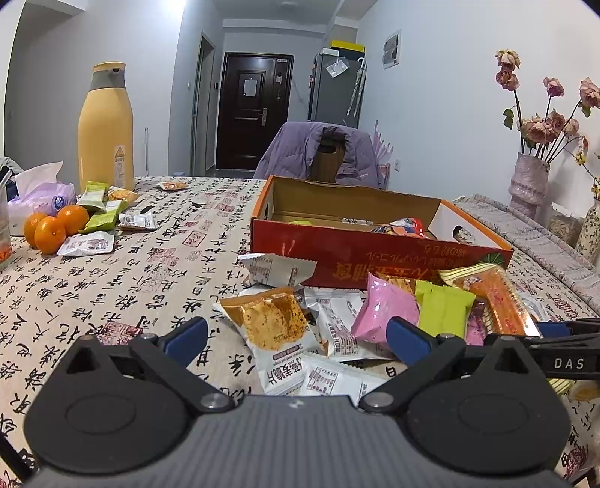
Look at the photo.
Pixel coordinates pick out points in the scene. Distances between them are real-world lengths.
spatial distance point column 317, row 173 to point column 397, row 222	3ft.
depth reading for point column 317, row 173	4ft.
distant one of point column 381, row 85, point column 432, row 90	Point column 381, row 85.
